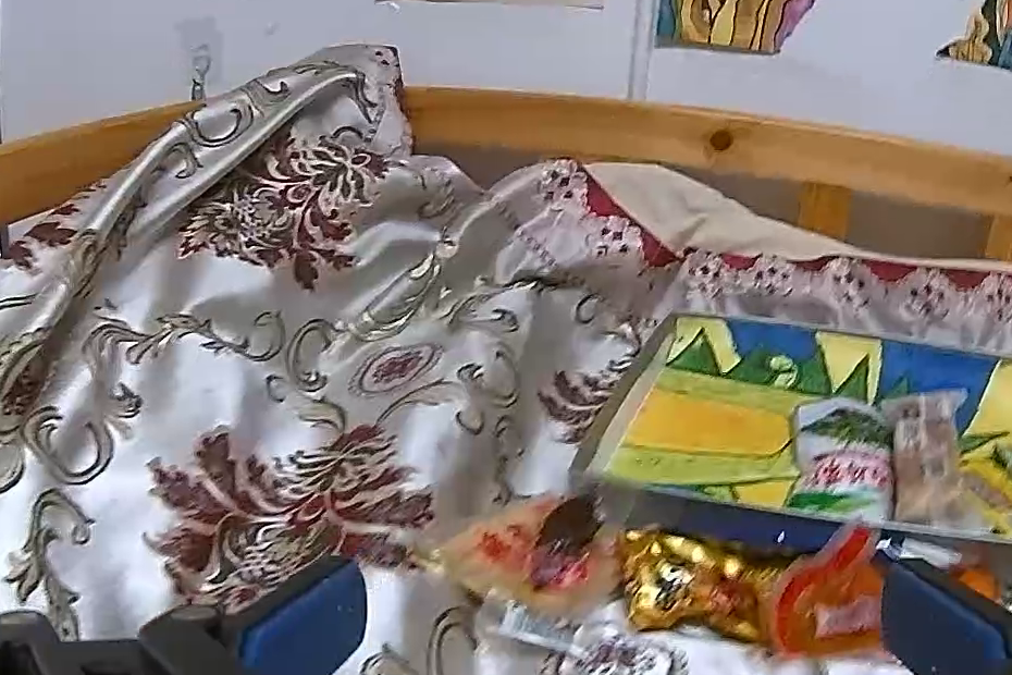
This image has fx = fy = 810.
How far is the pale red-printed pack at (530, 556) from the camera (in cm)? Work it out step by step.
Real span ≈ 9.6 cm
Opposite edges: (427, 556), (620, 556)
Span in pixels = 620 - 427 = 193 px
Depth = focal length · real span / span in pixels = 810 · 9.6 / 193 = 40.3 cm
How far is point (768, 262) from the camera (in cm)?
70.3
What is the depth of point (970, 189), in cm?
71.6
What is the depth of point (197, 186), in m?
0.503
